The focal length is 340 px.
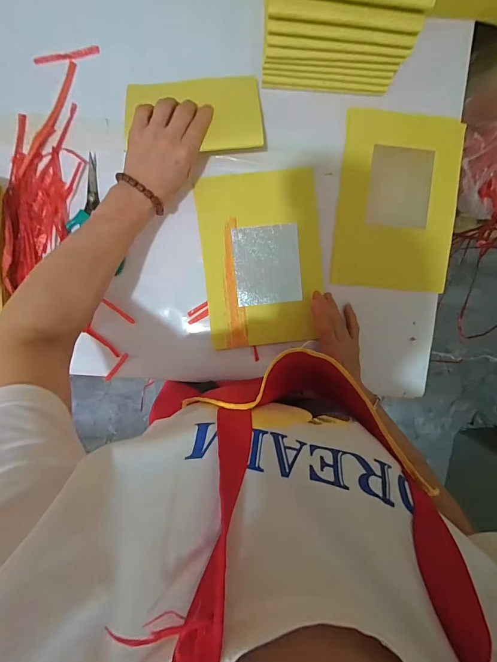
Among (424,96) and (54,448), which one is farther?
(424,96)

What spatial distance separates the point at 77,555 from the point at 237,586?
79 millimetres

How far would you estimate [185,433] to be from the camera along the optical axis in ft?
0.759

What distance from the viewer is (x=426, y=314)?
0.478m

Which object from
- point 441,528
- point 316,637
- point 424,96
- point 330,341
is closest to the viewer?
point 316,637

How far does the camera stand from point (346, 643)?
0.462ft

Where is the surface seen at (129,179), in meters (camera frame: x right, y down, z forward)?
(-0.131, -0.167, 0.369)

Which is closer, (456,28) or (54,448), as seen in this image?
(54,448)

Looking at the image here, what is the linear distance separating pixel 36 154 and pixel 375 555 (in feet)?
1.817

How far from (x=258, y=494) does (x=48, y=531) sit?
112mm

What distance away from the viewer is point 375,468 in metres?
0.227

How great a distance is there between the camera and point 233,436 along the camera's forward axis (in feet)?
0.719

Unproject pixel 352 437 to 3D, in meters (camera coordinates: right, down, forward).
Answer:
(0.077, 0.079, 0.248)

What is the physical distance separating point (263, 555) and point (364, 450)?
0.102 metres

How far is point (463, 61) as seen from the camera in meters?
0.447

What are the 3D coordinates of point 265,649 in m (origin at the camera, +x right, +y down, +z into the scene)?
(0.007, 0.129, 0.137)

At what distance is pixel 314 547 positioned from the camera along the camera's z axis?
18.7 cm

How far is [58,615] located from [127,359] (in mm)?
337

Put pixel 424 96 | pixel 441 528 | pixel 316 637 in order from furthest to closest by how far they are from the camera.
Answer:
pixel 424 96 > pixel 441 528 > pixel 316 637

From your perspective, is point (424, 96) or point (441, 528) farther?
point (424, 96)

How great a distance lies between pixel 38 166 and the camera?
17.18 inches

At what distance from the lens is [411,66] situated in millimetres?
463

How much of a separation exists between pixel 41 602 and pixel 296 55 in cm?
53.5
